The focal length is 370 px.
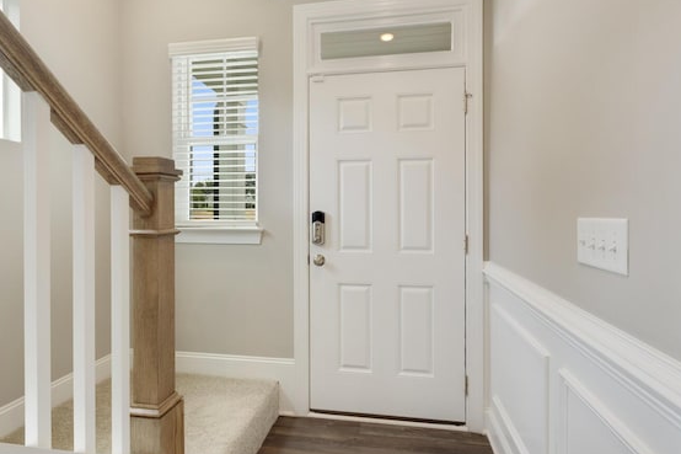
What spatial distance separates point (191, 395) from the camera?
215 centimetres

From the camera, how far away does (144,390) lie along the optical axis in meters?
1.11

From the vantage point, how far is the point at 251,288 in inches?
93.9

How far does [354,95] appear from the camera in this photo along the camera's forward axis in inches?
86.4

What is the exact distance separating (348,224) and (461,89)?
102 centimetres

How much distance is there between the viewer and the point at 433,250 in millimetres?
2159

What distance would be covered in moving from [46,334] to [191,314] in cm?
171

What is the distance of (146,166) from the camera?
111cm

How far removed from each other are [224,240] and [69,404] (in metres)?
1.20

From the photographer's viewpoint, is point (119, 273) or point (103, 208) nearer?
point (119, 273)

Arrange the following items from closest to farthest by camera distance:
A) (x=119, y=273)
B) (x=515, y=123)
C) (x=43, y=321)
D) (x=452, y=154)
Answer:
1. (x=43, y=321)
2. (x=119, y=273)
3. (x=515, y=123)
4. (x=452, y=154)

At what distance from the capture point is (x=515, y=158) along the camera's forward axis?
166 centimetres

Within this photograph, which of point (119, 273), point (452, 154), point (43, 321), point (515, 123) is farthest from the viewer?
point (452, 154)

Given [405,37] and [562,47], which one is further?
[405,37]

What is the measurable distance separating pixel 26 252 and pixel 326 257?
1607 mm

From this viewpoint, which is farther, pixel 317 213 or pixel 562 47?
pixel 317 213

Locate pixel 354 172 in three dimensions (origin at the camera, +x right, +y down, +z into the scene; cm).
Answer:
(9, -33, 222)

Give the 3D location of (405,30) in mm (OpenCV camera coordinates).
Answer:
(387, -1180, 2169)

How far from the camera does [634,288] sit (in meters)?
0.84

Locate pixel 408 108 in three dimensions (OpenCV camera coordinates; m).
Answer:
(0.40, -0.69, 2.14)

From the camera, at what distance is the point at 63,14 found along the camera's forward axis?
2.06 m

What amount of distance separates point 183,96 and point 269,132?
2.17ft

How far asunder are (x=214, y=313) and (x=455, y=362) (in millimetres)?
1532
